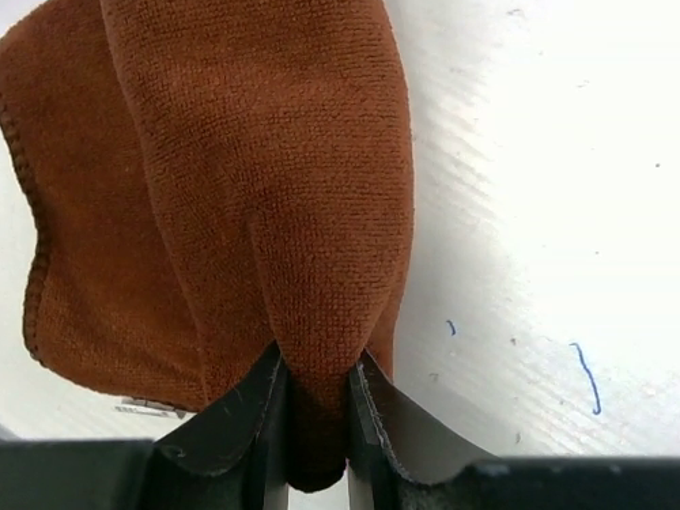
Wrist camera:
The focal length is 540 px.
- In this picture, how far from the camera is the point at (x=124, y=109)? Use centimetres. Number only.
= 16.1
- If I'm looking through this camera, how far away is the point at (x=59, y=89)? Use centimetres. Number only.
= 16.7
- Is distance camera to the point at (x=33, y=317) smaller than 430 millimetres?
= yes
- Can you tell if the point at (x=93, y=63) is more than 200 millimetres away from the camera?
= no
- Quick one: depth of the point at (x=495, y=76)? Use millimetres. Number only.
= 167
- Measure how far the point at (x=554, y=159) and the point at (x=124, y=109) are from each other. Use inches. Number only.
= 5.1
